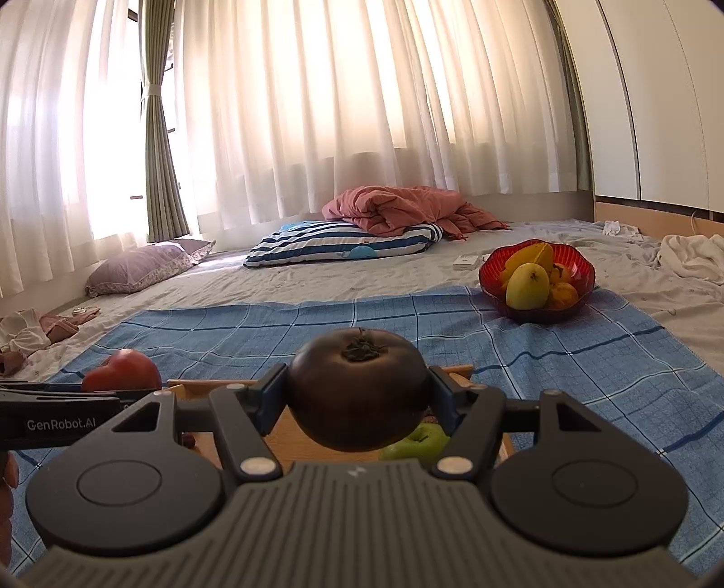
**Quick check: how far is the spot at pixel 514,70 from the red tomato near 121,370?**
189.4 centimeters.

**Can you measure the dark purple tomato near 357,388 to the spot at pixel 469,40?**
184.3 centimeters.

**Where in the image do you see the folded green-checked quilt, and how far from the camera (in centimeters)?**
Not in the image.

